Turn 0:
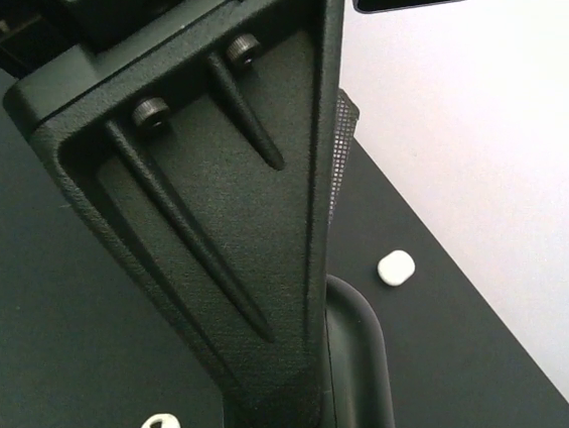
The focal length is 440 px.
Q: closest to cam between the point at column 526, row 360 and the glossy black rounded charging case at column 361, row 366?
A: glossy black rounded charging case at column 361, row 366
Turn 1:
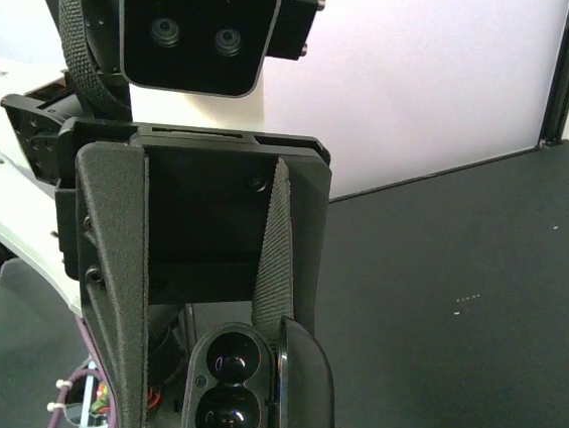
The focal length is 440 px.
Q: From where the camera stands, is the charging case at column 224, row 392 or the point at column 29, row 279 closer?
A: charging case at column 224, row 392
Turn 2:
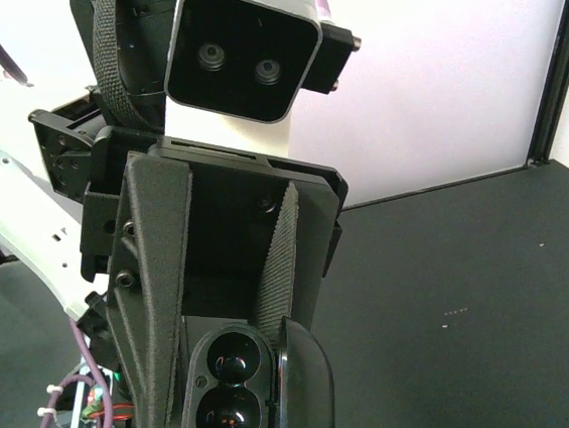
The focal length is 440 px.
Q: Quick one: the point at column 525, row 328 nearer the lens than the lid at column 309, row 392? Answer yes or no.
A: No
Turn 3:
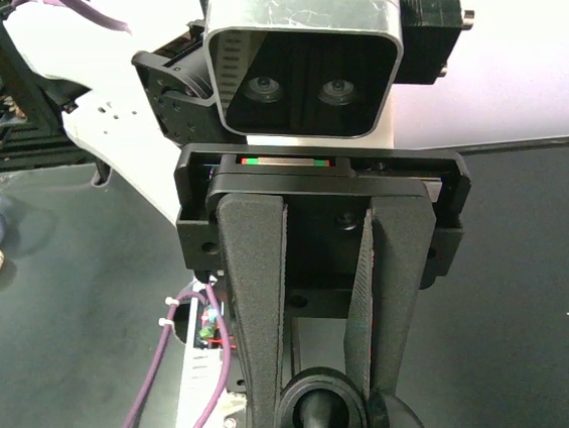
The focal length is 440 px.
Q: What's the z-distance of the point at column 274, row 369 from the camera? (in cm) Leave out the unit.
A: 11.4
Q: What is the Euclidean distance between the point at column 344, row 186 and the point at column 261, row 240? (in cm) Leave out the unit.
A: 3.2
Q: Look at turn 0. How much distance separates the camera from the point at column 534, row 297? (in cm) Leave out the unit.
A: 63.5
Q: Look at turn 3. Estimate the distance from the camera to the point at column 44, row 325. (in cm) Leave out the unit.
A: 53.5
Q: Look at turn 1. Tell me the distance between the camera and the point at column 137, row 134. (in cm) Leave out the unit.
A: 15.0
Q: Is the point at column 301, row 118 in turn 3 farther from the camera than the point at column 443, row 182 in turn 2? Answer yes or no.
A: No
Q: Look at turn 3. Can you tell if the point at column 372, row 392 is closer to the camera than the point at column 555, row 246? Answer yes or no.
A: Yes
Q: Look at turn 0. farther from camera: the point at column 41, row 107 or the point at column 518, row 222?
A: point at column 518, row 222
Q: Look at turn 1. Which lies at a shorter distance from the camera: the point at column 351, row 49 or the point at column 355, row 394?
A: point at column 355, row 394
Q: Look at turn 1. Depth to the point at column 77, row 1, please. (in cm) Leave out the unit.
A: 16.9
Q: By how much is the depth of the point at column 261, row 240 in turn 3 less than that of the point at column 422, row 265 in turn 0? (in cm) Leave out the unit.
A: 50.7
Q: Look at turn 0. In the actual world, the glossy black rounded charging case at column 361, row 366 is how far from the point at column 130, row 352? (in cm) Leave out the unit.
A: 29.0
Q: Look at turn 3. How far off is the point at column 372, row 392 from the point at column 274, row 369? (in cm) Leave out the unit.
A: 2.6
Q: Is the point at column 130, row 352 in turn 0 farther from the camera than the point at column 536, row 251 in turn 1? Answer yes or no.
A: No
